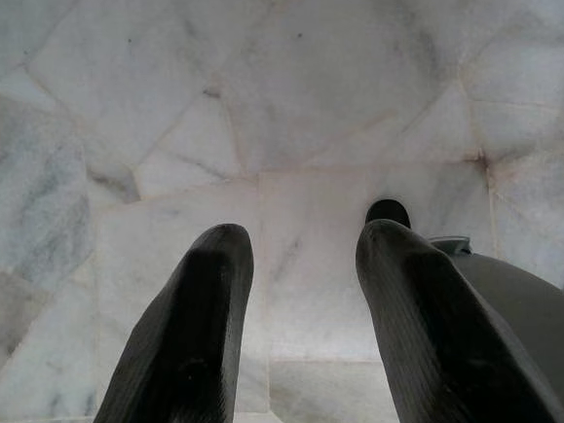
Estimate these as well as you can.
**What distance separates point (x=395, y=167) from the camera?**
roughly 64.1 centimetres

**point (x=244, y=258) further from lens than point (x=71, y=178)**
nope

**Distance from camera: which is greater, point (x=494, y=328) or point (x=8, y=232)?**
point (x=8, y=232)

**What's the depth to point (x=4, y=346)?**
roughly 74.3 centimetres

